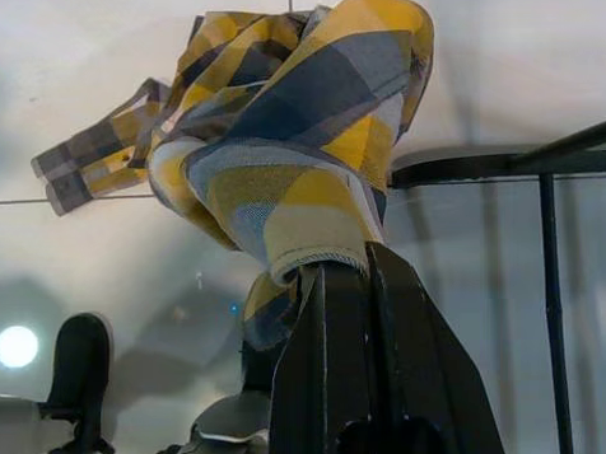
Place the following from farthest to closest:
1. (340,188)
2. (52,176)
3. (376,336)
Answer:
(52,176), (340,188), (376,336)

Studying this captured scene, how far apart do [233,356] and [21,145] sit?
40.9 centimetres

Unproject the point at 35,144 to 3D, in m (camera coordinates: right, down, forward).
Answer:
(-0.367, -0.114, 0.702)

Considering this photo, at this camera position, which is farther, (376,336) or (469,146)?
(469,146)

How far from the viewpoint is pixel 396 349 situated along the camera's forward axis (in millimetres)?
75

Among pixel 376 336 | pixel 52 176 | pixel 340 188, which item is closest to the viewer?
pixel 376 336

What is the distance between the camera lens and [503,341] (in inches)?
27.31

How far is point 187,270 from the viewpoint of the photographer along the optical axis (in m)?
0.700

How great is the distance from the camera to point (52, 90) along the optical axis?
2.253 feet

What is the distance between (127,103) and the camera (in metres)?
0.699

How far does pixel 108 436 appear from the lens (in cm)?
70.0

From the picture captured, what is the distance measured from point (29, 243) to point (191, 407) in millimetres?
310

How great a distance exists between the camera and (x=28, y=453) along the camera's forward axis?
523 millimetres

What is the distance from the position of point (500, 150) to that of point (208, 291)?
1.458 ft

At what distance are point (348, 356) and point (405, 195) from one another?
63.9 centimetres

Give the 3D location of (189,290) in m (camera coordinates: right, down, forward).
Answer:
(-0.153, 0.084, 0.700)

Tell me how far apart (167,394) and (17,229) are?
0.302 meters

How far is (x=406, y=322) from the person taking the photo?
79 mm

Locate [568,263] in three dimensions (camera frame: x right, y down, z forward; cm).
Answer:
(36.2, 5.0, 69.0)

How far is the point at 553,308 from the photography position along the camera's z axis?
69.0 cm

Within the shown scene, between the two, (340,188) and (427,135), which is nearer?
(340,188)

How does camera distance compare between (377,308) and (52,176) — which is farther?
(52,176)

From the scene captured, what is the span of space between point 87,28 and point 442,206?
0.538 meters
